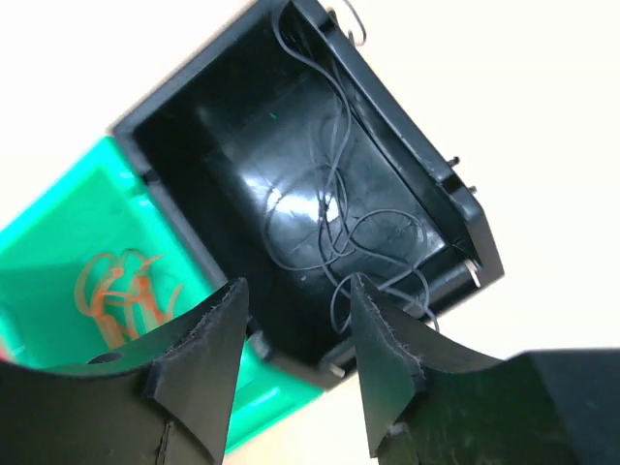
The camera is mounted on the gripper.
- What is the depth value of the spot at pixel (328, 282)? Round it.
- 25 cm.
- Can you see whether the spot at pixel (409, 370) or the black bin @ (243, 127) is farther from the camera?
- The black bin @ (243, 127).
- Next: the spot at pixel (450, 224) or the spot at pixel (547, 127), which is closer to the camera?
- The spot at pixel (450, 224).
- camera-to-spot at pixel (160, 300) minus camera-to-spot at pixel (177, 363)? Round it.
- 20 cm.
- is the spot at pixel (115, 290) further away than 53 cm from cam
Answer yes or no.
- No.
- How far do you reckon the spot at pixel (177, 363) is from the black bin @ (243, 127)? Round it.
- 21 cm.
